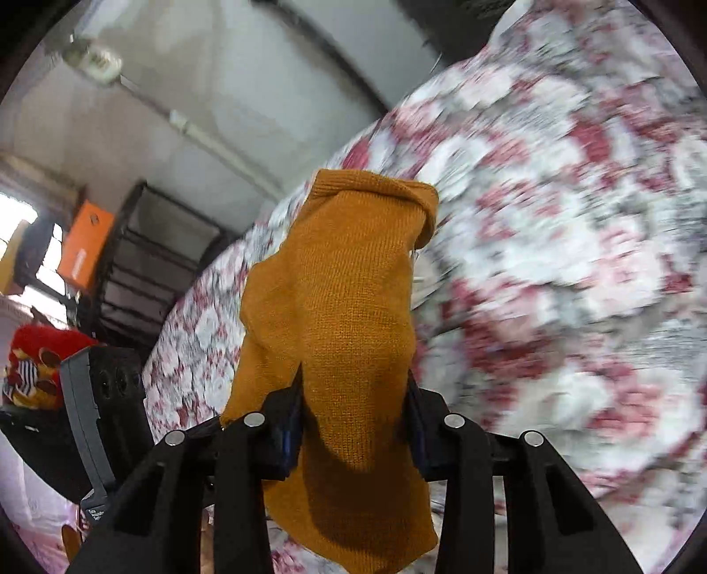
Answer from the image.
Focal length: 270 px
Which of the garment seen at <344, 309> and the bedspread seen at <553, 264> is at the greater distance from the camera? the bedspread
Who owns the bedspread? Can't tell from the photo.
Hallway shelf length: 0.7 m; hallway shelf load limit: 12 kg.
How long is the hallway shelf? 0.7 m
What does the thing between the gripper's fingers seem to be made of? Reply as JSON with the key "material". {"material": "knitted fabric"}
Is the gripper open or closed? The gripper is partly open, with its fingers on either side of a piece of fabric.
